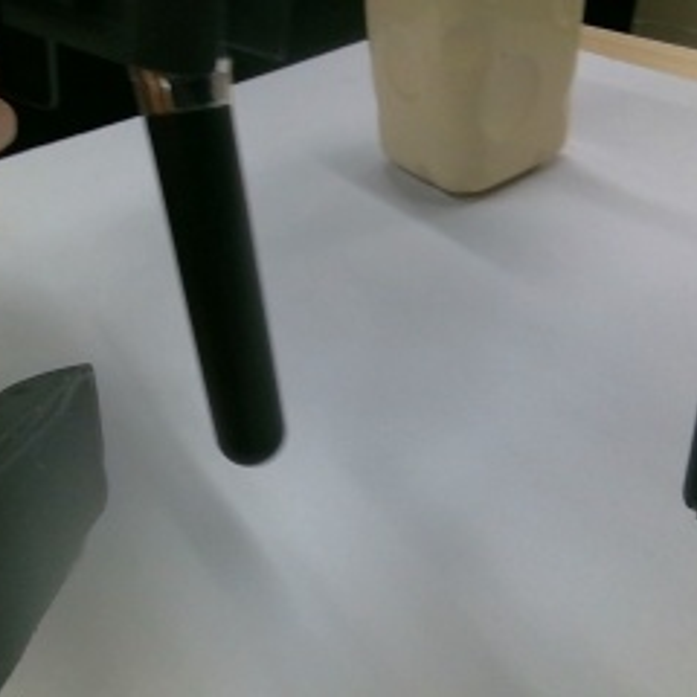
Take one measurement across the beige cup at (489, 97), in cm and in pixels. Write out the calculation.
Actual span ≈ 9.5 cm
Endpoints: (376, 97), (570, 97)
Span in the image = 570 − 376 = 194 px
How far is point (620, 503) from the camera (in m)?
0.183
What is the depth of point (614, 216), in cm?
29.0
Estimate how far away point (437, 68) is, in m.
0.279
